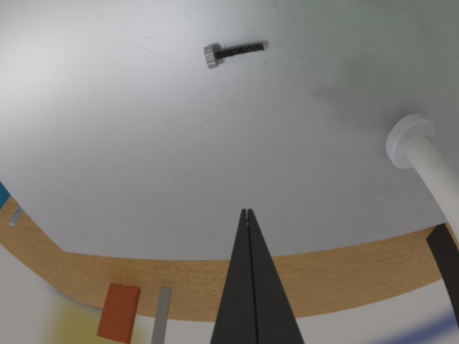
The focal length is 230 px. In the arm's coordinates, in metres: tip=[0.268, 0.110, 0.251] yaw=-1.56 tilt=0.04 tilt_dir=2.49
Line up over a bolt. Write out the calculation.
Bolt: at (214, 56)
Going straight down, the gripper lands at: (241, 85)
Error right in the image ~ -0.029 m
Error up in the image ~ 0.037 m
Image right, in the arm's axes = (cos(yaw), sin(yaw)) = (cos(-1.56), sin(-1.56)) = (0.011, -1.000)
Image up, in the arm's axes = (-sin(yaw), cos(yaw)) = (1.000, 0.011)
Move = error right * image right + error up * image up = -0.029 * (0.011, -1.000) + 0.037 * (1.000, 0.011) = (0.037, 0.029) m
Goal = tip + move = (0.268, 0.110) + (0.037, 0.029) = (0.305, 0.139) m
Length of the move = sqrt(0.037**2 + 0.029**2) = 0.047 m
Lined up already (within 0.02 m)? 0.047 >= 0.02, so no
